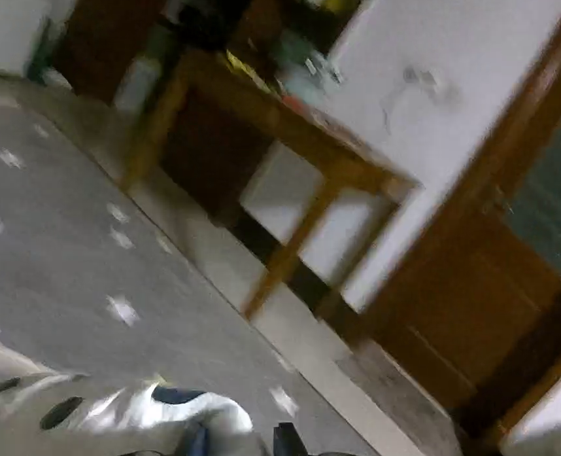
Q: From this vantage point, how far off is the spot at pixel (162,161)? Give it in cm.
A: Approximately 273 centimetres.
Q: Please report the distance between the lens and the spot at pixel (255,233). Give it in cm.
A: Approximately 237 centimetres.
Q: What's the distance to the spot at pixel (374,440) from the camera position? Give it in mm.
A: Approximately 1549 millimetres.
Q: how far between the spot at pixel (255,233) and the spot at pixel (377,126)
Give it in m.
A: Approximately 0.79 metres.
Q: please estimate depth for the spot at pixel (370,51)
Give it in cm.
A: Approximately 209 centimetres.
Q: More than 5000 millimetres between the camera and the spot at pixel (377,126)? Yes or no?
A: No.
